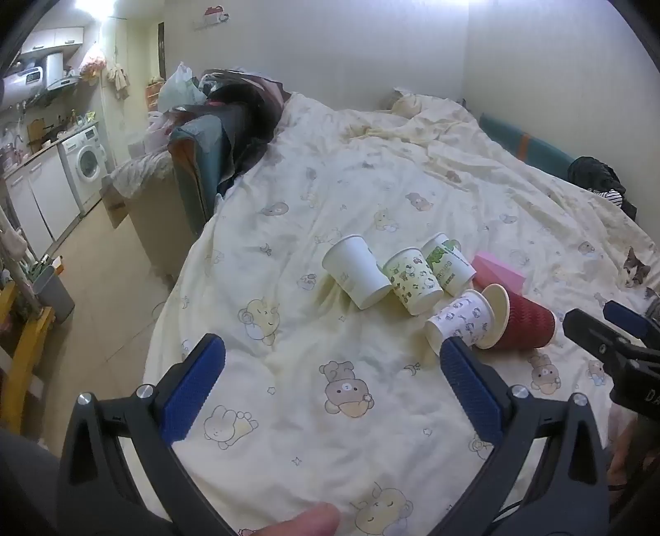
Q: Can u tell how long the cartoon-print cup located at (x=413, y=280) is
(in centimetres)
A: 8.9 cm.
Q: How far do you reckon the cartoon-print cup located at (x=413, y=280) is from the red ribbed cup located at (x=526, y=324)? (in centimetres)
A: 17.0 cm.
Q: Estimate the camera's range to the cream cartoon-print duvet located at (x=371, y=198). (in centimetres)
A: 55.9 cm.
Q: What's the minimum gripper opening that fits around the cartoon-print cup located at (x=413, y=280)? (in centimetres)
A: 5.8 cm.
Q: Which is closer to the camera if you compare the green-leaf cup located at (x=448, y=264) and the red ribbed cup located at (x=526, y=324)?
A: The red ribbed cup.
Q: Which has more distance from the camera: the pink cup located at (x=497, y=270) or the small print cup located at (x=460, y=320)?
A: The pink cup.
